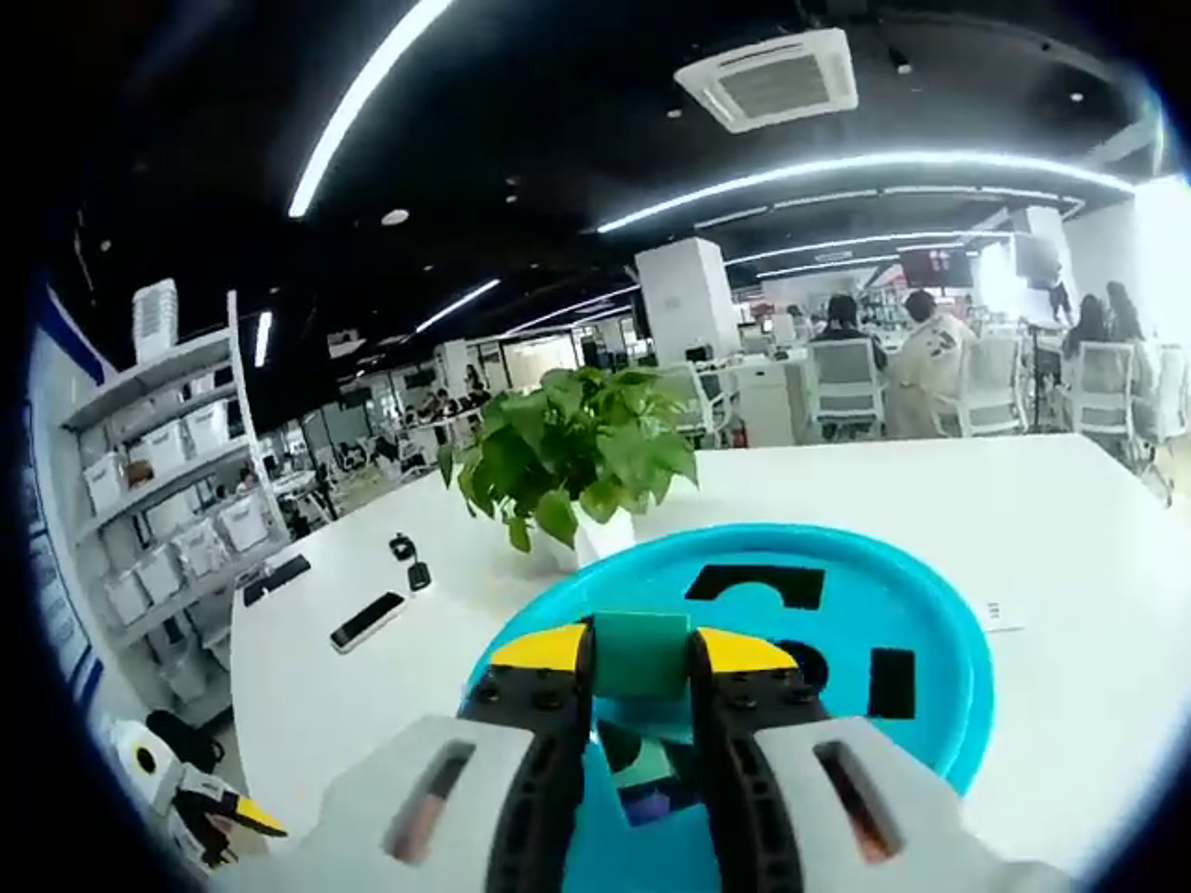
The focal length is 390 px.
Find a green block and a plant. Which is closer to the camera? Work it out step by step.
Green block: pixel (644, 652), depth ≈ 11.2 cm
Plant: pixel (568, 456), depth ≈ 47.9 cm
Depths: 11.2 < 47.9
Closer to the camera: green block
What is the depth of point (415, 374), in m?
5.465
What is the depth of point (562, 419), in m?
0.476
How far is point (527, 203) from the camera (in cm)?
284.8
